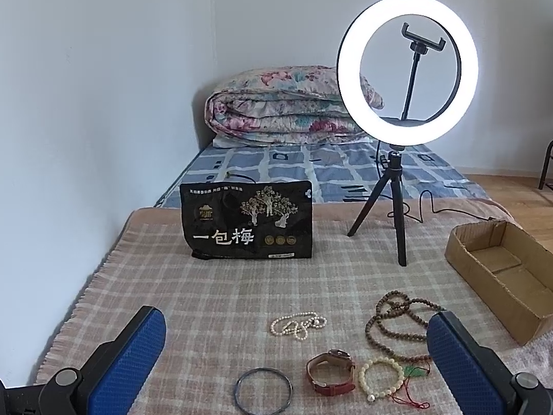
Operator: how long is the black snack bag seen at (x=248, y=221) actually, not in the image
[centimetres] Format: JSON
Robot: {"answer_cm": 23.3}
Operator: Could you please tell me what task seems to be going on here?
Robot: The gripper seems to be getting ready to pick up or tidy the jewellery laid out on the bed.
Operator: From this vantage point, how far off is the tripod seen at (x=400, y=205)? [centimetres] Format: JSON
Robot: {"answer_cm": 55.5}
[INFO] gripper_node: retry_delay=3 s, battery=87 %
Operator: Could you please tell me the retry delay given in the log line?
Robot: The retry delay is 3 s.
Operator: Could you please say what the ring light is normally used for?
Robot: Lighting photos or videos
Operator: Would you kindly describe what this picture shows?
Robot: A two-fingered gripper is over a plaid blanket holding beaded strings, bracelets, a watch, a black bag, an open cardboard box and a lit ring light, with folded floral bedding behind.
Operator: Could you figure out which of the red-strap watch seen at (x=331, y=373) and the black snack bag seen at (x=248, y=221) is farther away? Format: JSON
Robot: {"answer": "black snack bag"}
